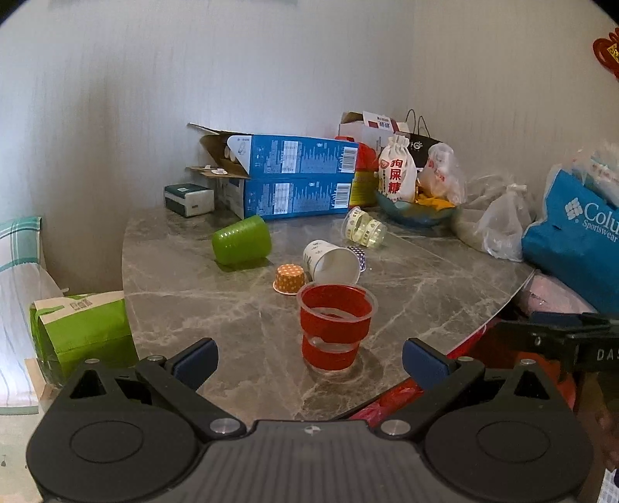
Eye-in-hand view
<question>Please identify which of the point at <272, 202> and the point at <371, 137> is nearest the camera. Tell me briefly.</question>
<answer>The point at <272, 202> is closer.</answer>
<question>Along the viewing direction, how far away is the point at <180, 435>? A rough figure will do. Tell me briefly.</question>
<answer>5 centimetres, roughly.</answer>
<question>If I'm looking through this camera, how far away is the point at <346, 70>? A rough figure will do. Tell me briefly.</question>
<answer>Depth: 88 centimetres.</answer>
<question>What's the distance to the point at <363, 188> from the camera position? A rough figure will do. Tell me briefly.</question>
<answer>I'd estimate 84 centimetres.</answer>
<question>I need the actual distance from the point at <249, 46> to the point at <363, 188>, not the on-screen one. A rough figure will do. Tell me briefly.</question>
<answer>Just about 58 centimetres.</answer>
<question>For this image, determine the depth of the point at <158, 168>. A rough figure will do. Tell me briefly.</question>
<answer>It's about 70 centimetres away.</answer>
<question>I'd like the distance from the camera to the point at <249, 46>. A rough figure will do. Tell me briefly.</question>
<answer>Roughly 67 centimetres from the viewpoint.</answer>
<question>Quick check: how far is the point at <346, 70> from the point at <158, 168>? A rough figure will do. Tell me briefly.</question>
<answer>Estimated: 75 centimetres.</answer>
